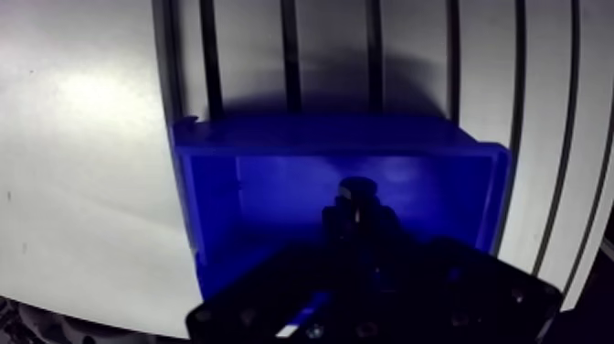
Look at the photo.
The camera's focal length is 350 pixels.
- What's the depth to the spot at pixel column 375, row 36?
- around 19.7 cm
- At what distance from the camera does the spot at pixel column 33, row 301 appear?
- around 30.0 cm
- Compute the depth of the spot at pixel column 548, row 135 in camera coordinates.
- around 20.0 cm
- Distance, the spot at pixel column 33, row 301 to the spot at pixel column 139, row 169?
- around 25.5 cm
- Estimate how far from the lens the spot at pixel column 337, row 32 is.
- around 19.3 cm
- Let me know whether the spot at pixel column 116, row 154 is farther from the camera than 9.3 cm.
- yes
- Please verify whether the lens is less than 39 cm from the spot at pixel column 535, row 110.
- yes
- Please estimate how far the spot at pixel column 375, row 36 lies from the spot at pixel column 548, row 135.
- around 14.3 cm
